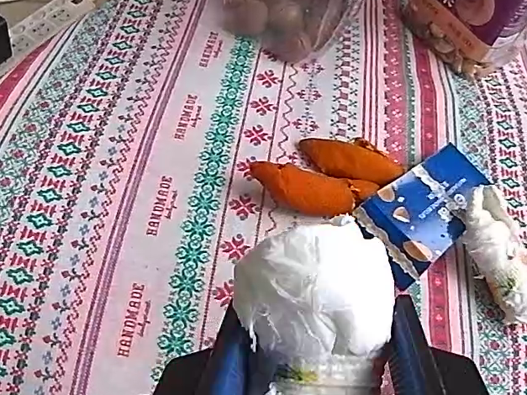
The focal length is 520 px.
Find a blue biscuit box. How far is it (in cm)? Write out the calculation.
Pixel: (408, 213)
Edges: (398, 178), (451, 244)
Size in the image = √((451 - 398)² + (244 - 178)²) = 85 px
Physical size ≈ 5.4 cm
Distance = focal length × physical size / size in the image = 520 × 5.4 / 85 = 33.0 cm
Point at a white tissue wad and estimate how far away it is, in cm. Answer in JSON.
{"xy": [314, 292], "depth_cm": 9.7}
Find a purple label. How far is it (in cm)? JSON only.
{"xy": [492, 1], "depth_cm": 36.9}
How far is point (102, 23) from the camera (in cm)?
37.2
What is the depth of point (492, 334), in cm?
30.3
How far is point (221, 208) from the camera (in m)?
0.30
